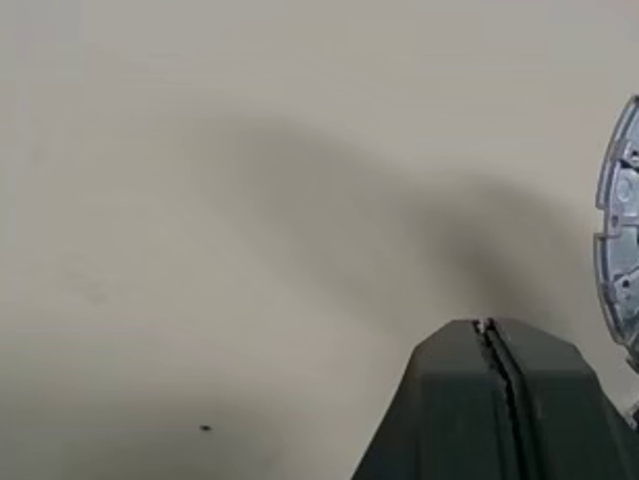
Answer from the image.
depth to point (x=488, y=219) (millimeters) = 267
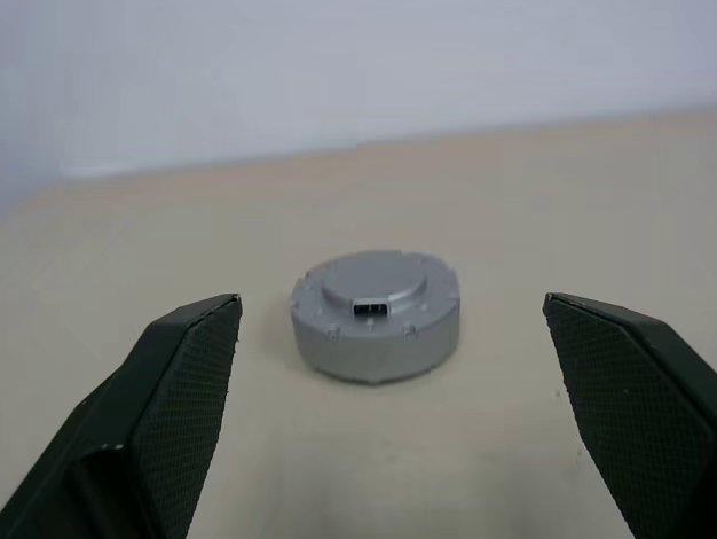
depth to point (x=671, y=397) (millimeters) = 63
